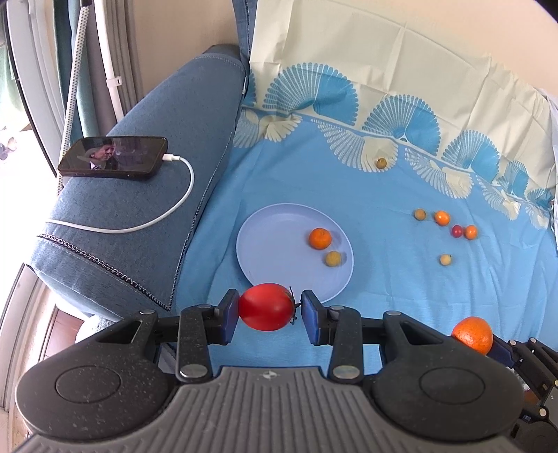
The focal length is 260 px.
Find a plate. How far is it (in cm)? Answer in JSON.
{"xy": [274, 252], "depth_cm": 41.9}
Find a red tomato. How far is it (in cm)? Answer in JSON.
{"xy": [266, 307], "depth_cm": 13.2}
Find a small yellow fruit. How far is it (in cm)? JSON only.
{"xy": [334, 257], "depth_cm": 41.3}
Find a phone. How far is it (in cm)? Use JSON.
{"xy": [93, 156], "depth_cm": 27.2}
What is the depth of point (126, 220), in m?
0.253
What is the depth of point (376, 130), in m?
0.643
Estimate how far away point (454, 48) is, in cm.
44.6
